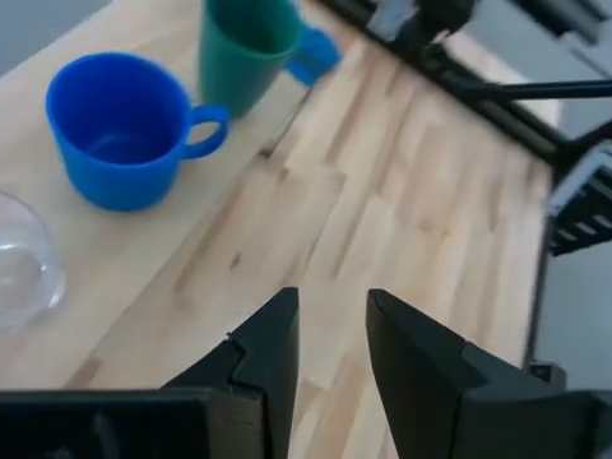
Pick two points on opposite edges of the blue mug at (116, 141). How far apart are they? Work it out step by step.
Physical span ≈ 10.8 cm
Endpoints: (83, 195), (163, 69)
Span in pixels = √((163 − 83)² + (195 − 69)²) = 149 px
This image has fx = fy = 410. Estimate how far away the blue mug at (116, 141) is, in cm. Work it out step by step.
Depth = focal length × physical span ÷ span in pixels = 410 × 10.8 ÷ 149 = 29.7 cm
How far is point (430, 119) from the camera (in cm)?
74.9
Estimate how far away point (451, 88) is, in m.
0.787
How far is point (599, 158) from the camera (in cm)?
74.5
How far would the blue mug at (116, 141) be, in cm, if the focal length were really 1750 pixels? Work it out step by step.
Depth = focal length × physical span ÷ span in pixels = 1750 × 10.8 ÷ 149 = 126.8 cm
